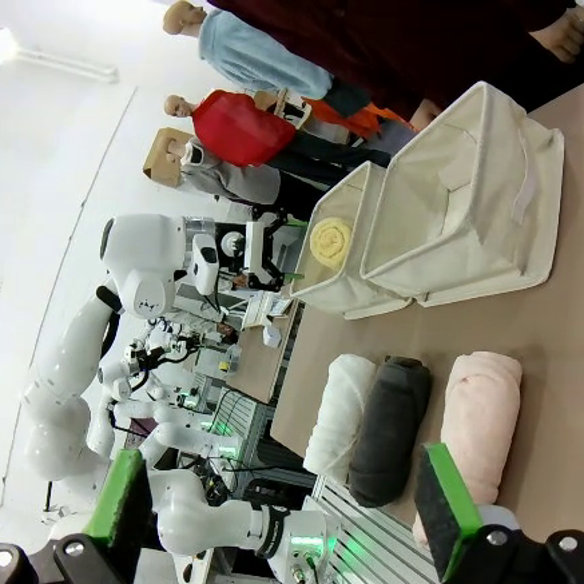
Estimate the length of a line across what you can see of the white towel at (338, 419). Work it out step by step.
Actual span: about 20.3 cm
Endpoints: (323, 474), (356, 355)
Span in pixels = sqrt((356 - 323)^2 + (474 - 355)^2) = 123 px
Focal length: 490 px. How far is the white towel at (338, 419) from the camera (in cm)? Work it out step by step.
Depth = focal length * actual span / span in pixels = 490 * 20.3 / 123 = 80.9 cm
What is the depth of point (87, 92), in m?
4.259
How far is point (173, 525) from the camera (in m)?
0.940
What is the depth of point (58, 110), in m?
4.161
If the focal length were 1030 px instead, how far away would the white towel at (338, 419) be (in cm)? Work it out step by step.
Depth = focal length * actual span / span in pixels = 1030 * 20.3 / 123 = 170.0 cm
